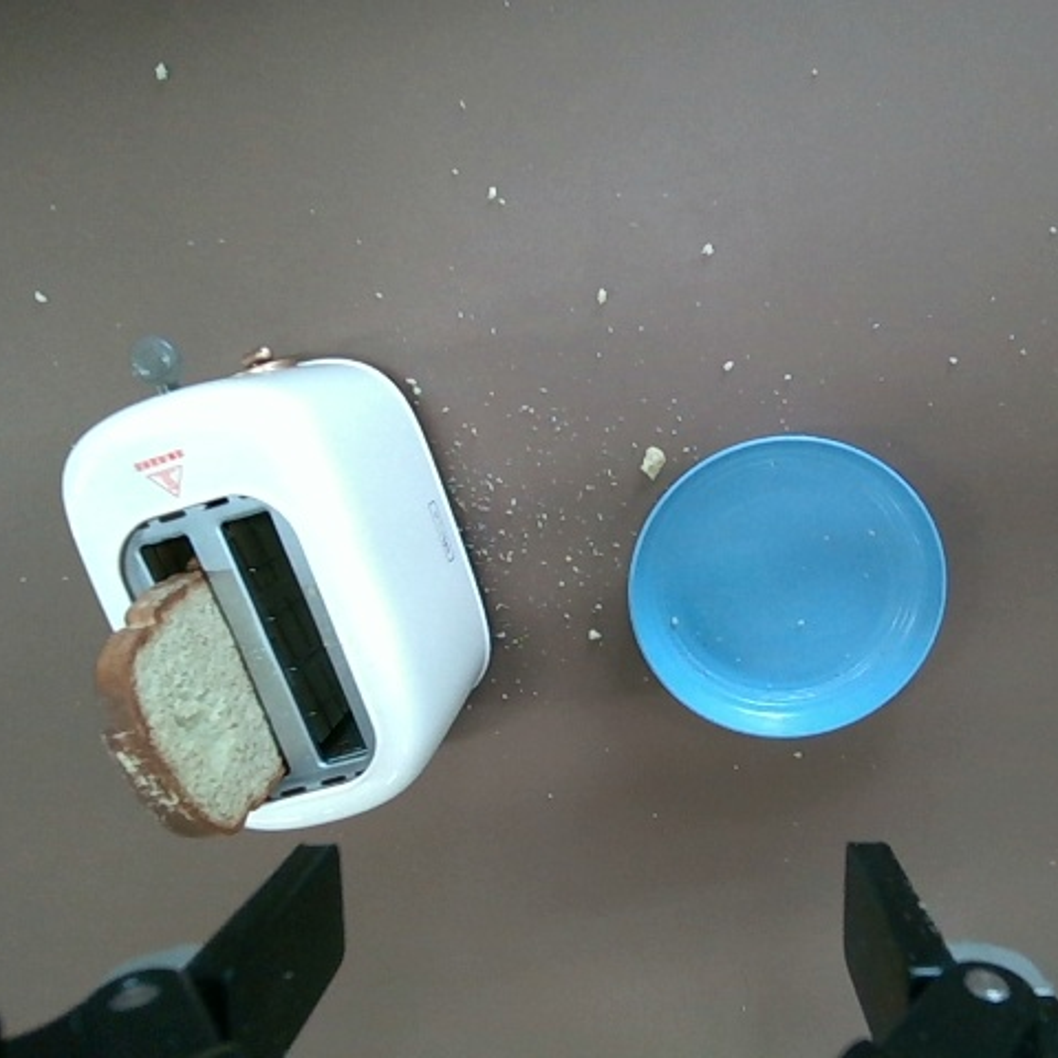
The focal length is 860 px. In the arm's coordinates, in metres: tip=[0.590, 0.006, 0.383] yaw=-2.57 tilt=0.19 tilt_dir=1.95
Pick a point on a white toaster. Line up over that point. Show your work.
White toaster: at (358, 532)
Going straight down, the gripper lands at: (657, 466)
Error right in the picture ≈ -0.136 m
Error up in the picture ≈ -0.001 m
Picture right, in the arm's axes = (cos(yaw), sin(yaw)) = (cos(-2.57), sin(-2.57)) = (-0.841, -0.541)
Picture up, in the arm's axes = (-sin(yaw), cos(yaw)) = (0.541, -0.841)
Move = error right × picture right + error up × picture up = -0.136 × (-0.841, -0.541) + (-0.001) × (0.541, -0.841) = (0.114, 0.074) m
Goal = tip + move = (0.590, 0.006) + (0.114, 0.074) = (0.704, 0.080) m
Distance to move = √(0.114² + 0.074²) = 0.136 m
Lined up already (within 0.02 m)? 0.136 ≥ 0.02, so no
